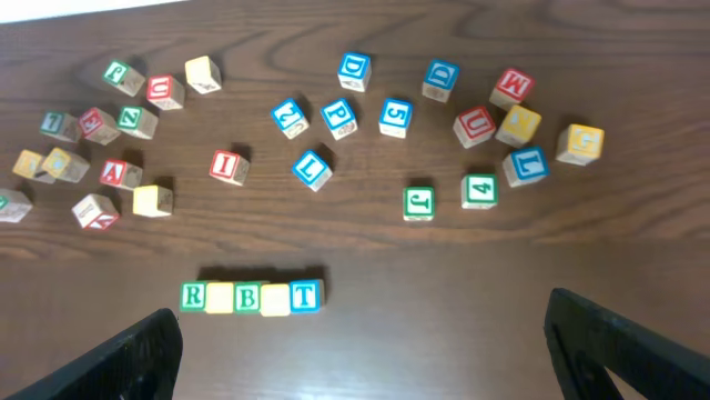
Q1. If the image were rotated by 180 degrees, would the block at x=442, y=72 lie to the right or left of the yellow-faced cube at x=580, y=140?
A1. Right

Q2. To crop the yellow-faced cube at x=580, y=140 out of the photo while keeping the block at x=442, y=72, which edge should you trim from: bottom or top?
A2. Bottom

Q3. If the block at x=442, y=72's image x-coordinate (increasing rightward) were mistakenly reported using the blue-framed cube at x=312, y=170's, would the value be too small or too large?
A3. Too small

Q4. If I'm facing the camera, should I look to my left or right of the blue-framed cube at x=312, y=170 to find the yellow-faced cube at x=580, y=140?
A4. Left

